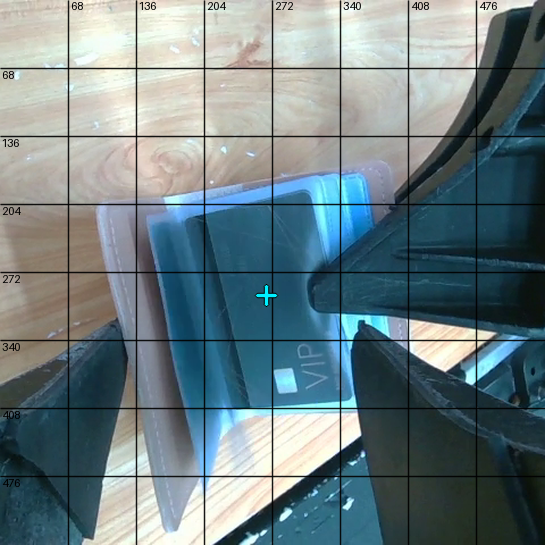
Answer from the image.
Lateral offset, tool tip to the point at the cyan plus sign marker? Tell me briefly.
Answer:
For the point at the cyan plus sign marker: 0.4 inches to the right.
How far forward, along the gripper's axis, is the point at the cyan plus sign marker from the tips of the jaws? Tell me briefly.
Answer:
1.5 inches in the pointing direction.
